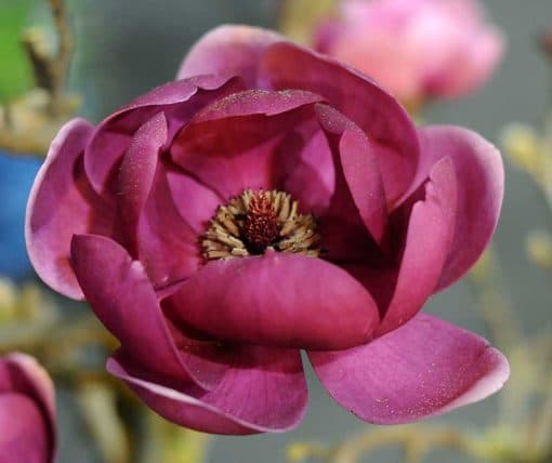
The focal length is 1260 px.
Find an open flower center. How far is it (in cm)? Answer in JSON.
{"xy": [260, 227], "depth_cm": 32.7}
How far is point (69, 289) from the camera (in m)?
0.30
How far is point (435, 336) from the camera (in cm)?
30.9
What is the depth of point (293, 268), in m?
0.28
